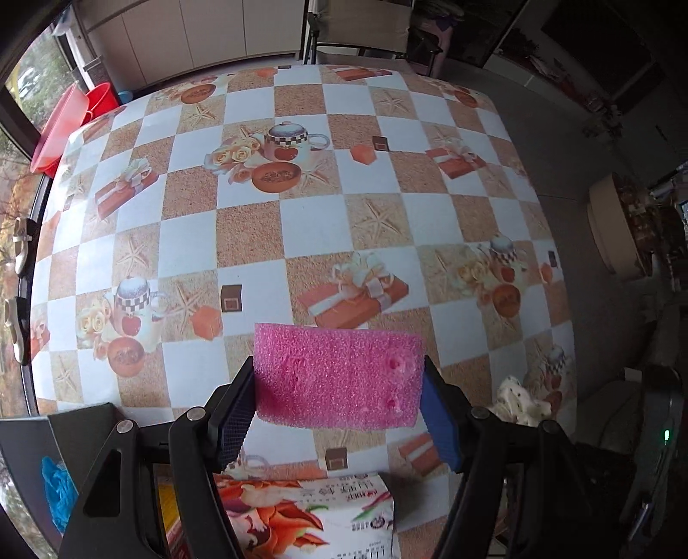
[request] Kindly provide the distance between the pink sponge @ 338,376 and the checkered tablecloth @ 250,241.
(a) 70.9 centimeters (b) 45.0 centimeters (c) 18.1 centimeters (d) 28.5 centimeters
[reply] (c) 18.1 centimeters
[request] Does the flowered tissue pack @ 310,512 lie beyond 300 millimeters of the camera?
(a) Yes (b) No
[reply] (b) No
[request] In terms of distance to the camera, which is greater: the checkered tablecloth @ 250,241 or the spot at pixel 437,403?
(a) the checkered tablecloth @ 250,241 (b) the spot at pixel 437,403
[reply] (a) the checkered tablecloth @ 250,241
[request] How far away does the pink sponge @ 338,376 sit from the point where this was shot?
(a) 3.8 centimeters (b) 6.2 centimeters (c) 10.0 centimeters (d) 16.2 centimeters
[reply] (c) 10.0 centimeters
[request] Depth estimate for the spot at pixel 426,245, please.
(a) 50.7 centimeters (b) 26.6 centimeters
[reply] (b) 26.6 centimeters
